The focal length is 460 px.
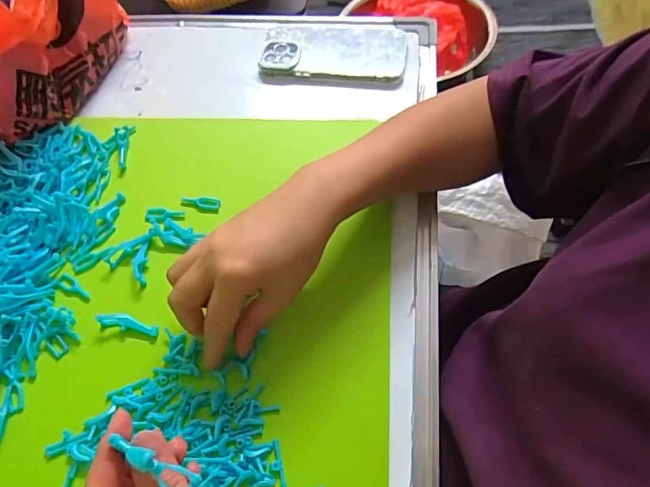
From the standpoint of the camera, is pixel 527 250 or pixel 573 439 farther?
pixel 527 250

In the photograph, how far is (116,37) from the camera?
50.7cm

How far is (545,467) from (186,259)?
251 millimetres

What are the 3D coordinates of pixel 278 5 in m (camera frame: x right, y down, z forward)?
(-0.077, -0.385, 0.732)

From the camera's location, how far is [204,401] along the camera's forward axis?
12.99 inches

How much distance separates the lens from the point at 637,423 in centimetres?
21.8

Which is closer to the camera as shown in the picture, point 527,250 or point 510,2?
point 527,250

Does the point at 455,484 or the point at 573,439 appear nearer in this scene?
the point at 573,439

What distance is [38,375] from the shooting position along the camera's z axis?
1.125ft

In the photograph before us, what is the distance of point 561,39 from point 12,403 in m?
1.367

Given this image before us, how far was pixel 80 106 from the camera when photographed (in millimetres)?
484

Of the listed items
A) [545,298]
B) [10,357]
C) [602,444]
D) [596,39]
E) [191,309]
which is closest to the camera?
[602,444]

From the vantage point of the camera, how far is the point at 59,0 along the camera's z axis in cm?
45.2

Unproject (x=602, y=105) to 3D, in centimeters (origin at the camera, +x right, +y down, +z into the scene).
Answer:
(18.0, -9.0, 31.3)

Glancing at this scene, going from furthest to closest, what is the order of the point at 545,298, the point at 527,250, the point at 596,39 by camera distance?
the point at 596,39 > the point at 527,250 > the point at 545,298

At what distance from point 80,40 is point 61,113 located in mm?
82

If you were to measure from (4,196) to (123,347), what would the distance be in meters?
0.194

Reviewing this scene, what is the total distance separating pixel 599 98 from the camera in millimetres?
316

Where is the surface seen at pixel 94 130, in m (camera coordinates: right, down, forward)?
(-0.245, -0.120, 0.464)

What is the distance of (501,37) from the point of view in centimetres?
119.8

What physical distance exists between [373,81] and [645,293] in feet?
1.142

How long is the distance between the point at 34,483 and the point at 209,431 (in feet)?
0.421

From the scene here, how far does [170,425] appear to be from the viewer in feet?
1.049
